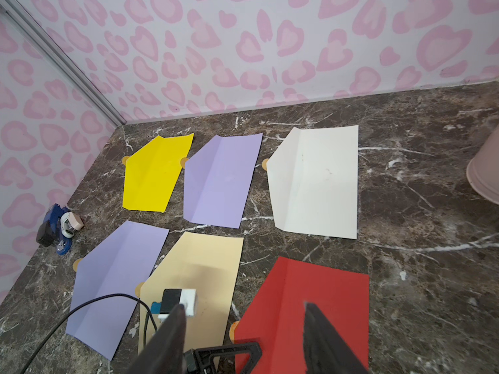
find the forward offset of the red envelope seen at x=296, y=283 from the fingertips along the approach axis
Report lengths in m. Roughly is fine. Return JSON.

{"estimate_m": 0.18}

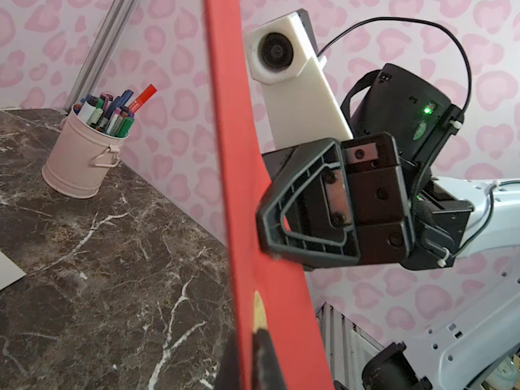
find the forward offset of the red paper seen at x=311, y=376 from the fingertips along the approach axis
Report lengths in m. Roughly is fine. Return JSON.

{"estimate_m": 0.03}

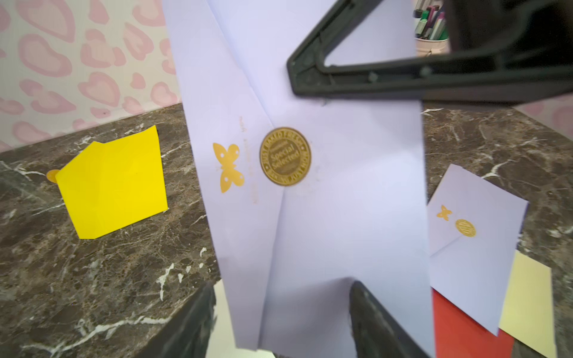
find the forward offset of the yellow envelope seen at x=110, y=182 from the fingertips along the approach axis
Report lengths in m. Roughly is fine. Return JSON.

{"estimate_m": 0.26}

